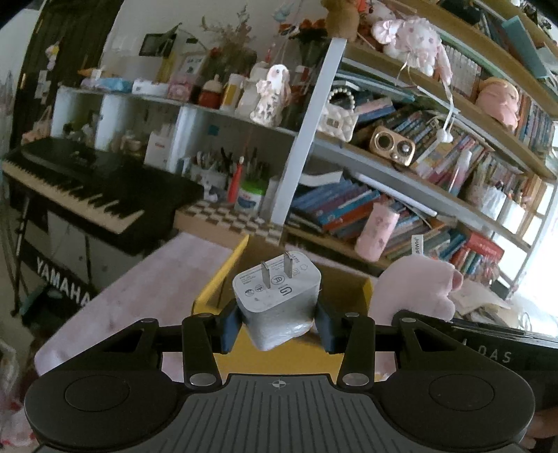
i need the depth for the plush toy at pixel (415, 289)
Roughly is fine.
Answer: 17 centimetres.
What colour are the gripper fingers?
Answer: Black
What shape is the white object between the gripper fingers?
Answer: Cube-like with rounded edges
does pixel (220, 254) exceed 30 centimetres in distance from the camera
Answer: Yes.
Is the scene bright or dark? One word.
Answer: Bright
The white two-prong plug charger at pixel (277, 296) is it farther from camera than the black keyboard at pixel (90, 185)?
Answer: No.
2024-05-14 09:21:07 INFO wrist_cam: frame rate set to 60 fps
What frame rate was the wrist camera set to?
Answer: The wrist camera was set to 60 fps.
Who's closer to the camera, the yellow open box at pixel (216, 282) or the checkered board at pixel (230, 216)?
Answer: The yellow open box.
